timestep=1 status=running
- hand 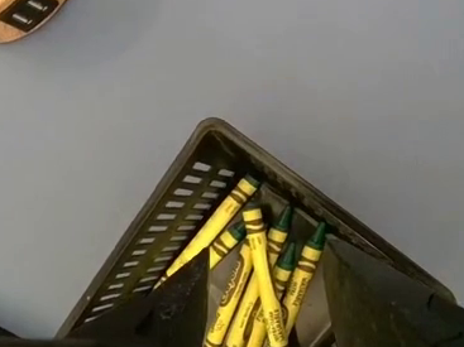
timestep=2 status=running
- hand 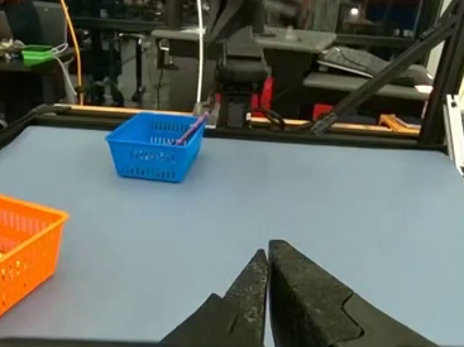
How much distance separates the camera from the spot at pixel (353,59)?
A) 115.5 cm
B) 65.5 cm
A)

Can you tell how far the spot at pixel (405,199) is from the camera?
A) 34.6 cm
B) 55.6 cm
B)

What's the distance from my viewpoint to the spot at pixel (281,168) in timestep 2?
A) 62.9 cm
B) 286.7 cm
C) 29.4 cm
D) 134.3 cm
A)

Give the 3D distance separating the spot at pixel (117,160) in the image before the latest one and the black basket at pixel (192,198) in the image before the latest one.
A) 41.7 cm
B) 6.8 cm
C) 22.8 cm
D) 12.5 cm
B)

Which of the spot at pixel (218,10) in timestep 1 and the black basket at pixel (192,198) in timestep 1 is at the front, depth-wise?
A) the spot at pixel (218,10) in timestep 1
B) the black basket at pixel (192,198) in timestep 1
B)

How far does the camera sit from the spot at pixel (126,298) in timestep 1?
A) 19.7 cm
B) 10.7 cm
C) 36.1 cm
A)

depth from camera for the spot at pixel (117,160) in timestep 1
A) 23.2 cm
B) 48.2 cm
A)

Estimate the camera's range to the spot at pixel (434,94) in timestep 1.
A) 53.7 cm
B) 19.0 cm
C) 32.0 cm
B)

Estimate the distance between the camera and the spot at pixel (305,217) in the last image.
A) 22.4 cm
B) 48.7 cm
B)

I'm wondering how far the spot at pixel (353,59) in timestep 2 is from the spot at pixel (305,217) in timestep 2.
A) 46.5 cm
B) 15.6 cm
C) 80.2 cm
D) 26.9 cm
C)

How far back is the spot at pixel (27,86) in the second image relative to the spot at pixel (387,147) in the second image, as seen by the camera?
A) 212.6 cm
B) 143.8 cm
B)

